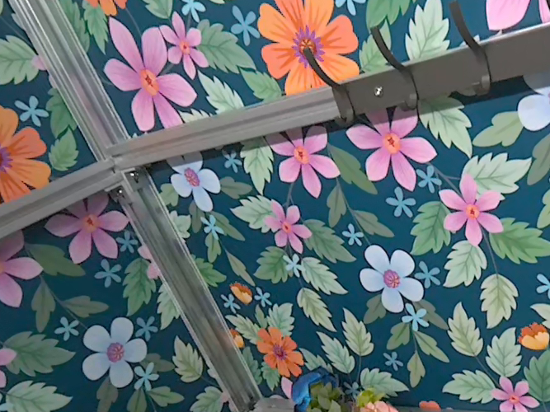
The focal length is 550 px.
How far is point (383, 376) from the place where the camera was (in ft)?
2.42

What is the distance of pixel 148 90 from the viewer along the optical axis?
78.9 centimetres

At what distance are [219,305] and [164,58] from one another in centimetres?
34.0

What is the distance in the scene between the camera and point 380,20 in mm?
538

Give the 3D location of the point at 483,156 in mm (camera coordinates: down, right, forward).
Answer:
(-48, 206, 527)

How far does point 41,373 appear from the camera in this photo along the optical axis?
0.77 meters

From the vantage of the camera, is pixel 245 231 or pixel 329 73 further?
pixel 245 231

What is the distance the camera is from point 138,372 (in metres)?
0.86

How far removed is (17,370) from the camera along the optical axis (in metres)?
0.76

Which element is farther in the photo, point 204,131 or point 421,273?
point 204,131

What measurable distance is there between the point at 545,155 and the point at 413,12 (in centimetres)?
16.9

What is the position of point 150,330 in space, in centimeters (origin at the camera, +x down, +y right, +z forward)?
(17.4, -17.0, 87.9)

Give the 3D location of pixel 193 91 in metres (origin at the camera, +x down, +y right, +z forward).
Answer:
(-0.121, -0.083, 0.738)

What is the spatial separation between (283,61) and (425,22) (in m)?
0.17

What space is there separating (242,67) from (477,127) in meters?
0.28

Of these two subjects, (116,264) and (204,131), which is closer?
(204,131)

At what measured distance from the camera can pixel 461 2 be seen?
479mm

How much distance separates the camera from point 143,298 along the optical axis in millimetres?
879

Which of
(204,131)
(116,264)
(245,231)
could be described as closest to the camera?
(204,131)

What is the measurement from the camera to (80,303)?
0.82 meters

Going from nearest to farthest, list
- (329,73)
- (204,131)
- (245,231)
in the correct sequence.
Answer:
(329,73)
(204,131)
(245,231)

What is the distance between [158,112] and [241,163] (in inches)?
4.96

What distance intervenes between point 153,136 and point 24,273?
8.65 inches
